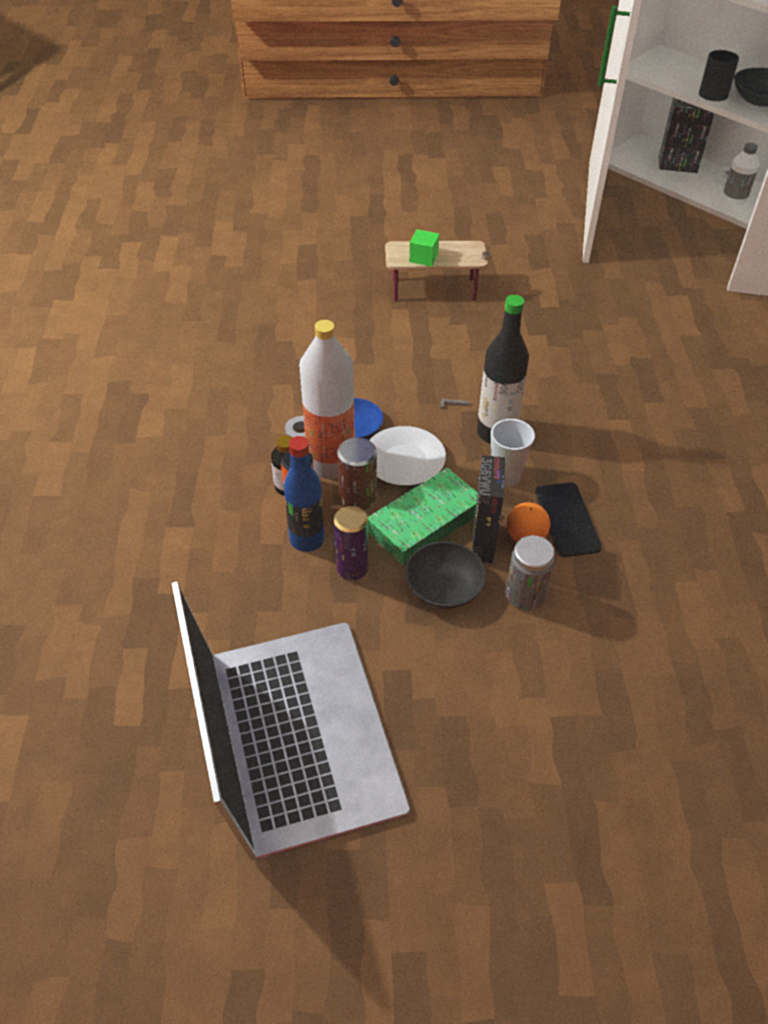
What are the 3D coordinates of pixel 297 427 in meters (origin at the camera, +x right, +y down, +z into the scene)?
(-0.163, -0.160, 1.774)

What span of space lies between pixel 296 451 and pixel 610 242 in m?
1.141

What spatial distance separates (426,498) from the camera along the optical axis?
161.6cm

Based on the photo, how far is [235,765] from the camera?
1.304 metres

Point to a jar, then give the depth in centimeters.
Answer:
(530, 572), 143.4 centimeters

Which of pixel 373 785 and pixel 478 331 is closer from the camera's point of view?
pixel 373 785

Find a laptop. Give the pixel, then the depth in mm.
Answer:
[291, 738], 1349 mm

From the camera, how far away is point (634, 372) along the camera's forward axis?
1.889 meters

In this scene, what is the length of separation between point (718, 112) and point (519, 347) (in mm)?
959

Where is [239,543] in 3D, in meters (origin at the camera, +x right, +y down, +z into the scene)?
(-0.246, 0.054, 1.597)

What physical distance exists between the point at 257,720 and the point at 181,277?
1.125m

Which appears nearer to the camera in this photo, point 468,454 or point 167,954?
point 167,954

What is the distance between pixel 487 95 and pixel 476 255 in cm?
89.9

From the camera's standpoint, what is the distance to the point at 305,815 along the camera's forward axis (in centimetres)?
127.5

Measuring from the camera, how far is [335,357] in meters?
1.508

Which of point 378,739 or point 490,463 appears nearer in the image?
point 378,739

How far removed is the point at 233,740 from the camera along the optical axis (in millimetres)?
1347

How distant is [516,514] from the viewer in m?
1.563

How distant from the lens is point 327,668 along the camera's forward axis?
142.6 centimetres
